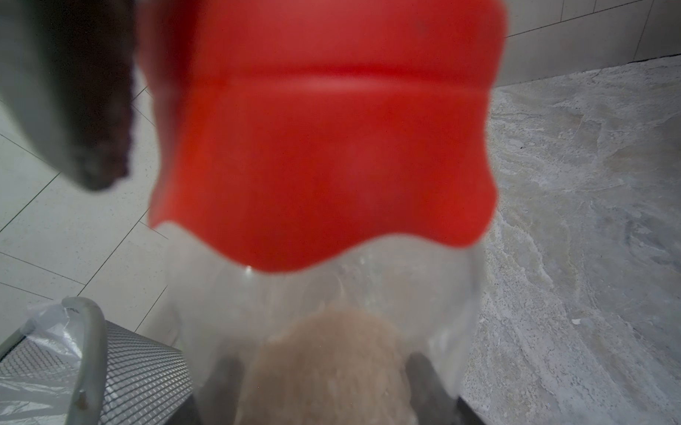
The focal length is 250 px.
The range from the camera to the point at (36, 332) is 18.1 cm.
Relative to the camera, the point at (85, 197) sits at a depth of 40.5 cm.
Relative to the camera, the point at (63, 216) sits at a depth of 38.7 cm.
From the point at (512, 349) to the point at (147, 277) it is 62.5 cm.
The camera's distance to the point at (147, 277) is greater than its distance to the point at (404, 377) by 42.3 cm.
